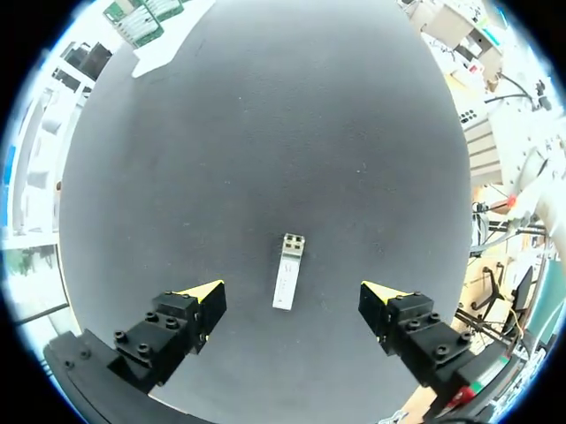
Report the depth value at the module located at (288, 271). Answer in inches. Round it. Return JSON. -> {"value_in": 5}
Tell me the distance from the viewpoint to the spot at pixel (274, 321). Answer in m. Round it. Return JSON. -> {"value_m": 0.13}
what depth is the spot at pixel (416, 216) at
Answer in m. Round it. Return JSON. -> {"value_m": 0.13}
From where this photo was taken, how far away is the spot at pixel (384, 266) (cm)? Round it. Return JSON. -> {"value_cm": 13}
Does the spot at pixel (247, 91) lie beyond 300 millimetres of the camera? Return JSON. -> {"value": false}
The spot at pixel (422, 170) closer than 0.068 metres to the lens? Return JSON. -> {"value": false}
